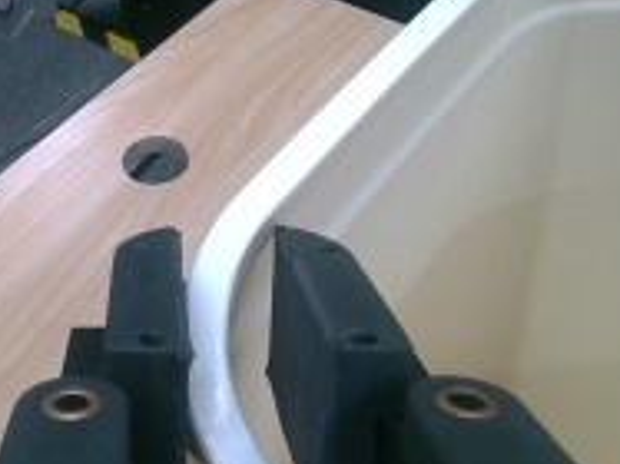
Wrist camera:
(1) How far from the camera would you say point x=329, y=11 is?
(A) 1001 millimeters
(B) 655 millimeters
Solution: B
(2) Distance between point x=442, y=48 and point x=243, y=253 please
(A) 36 millimeters
(B) 70 millimeters
Solution: B
(3) I want the depth gap: how far behind point x=207, y=412 is point x=442, y=48?
(A) 65 millimeters
(B) 20 millimeters
(C) 36 millimeters
Solution: A
